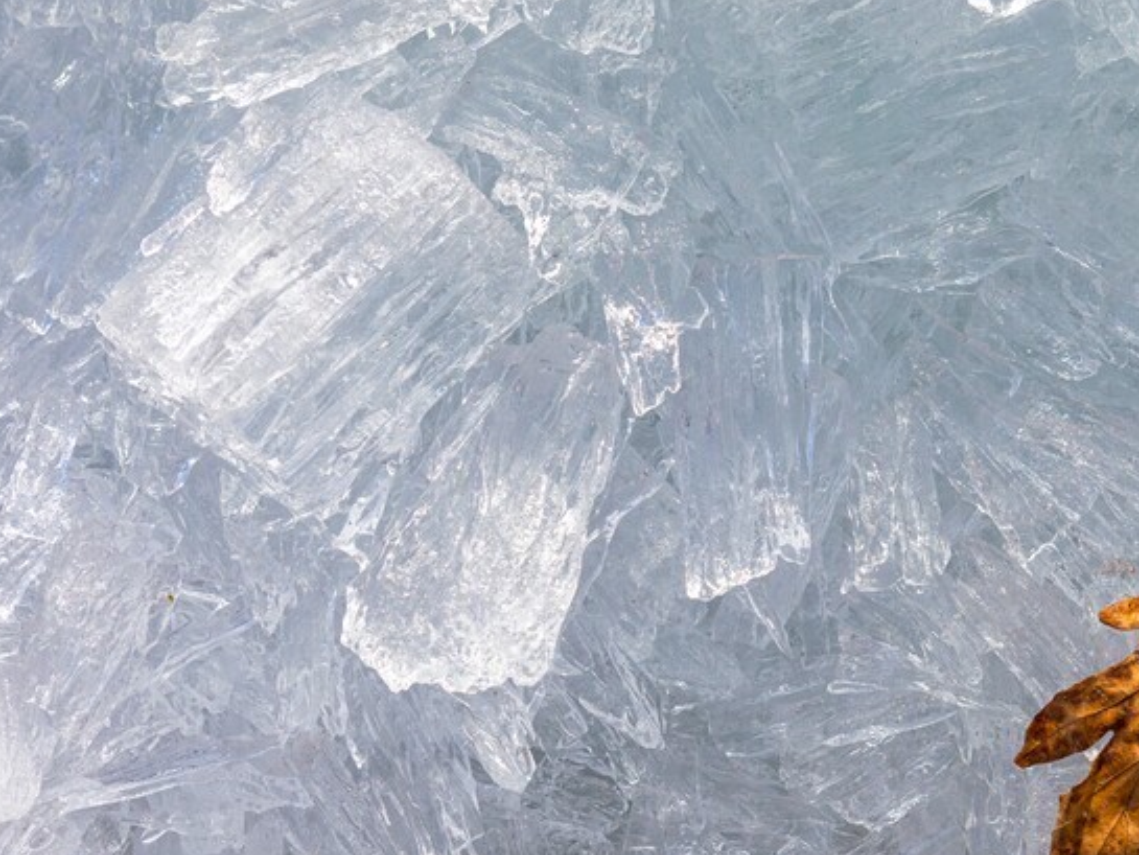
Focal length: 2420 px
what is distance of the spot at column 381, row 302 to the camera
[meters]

0.471 meters

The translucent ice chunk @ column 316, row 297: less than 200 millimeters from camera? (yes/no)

no

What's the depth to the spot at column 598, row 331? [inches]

19.4 inches

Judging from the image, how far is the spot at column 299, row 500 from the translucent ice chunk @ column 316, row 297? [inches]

1.6 inches

